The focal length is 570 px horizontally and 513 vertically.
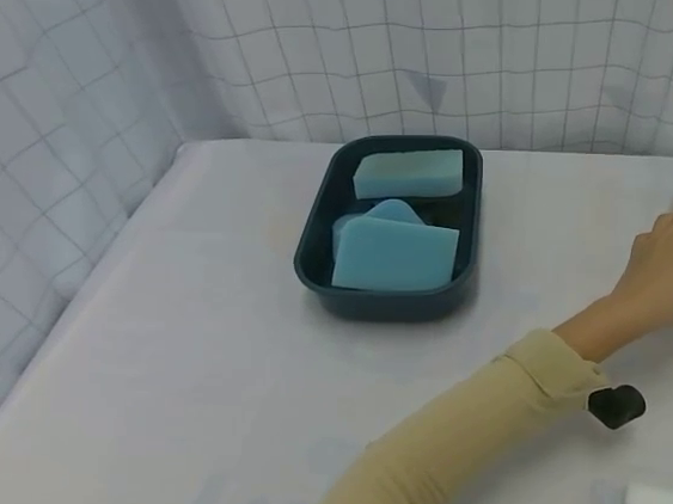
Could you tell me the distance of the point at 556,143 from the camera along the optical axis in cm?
71.9

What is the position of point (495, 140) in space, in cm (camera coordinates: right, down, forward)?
(20.6, -16.5, 73.4)

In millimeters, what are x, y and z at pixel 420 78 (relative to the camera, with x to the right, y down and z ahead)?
(97, -234, 682)

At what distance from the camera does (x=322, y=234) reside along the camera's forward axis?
1.817 ft

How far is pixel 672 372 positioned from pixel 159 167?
0.62 metres

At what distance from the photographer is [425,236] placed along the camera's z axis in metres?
0.51

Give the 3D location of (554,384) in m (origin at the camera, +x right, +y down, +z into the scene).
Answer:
(0.137, 0.096, 0.354)

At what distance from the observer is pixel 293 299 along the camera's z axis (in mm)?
594

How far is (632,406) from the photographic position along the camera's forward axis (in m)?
0.38

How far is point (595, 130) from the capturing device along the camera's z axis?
70.6 centimetres

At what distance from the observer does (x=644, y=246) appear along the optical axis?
419 millimetres

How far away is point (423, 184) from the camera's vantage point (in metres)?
0.54

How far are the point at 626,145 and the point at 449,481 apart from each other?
1.895ft

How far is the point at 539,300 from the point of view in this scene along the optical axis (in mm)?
529
